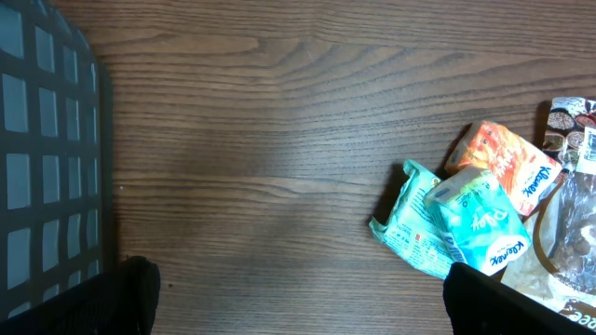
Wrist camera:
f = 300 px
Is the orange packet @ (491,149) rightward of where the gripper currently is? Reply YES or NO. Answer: YES.
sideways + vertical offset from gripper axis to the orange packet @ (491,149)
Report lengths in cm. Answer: Go 16.1 cm to the right and 2.4 cm down.
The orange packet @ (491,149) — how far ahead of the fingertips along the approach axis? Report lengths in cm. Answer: 16.2 cm in the pointing direction.
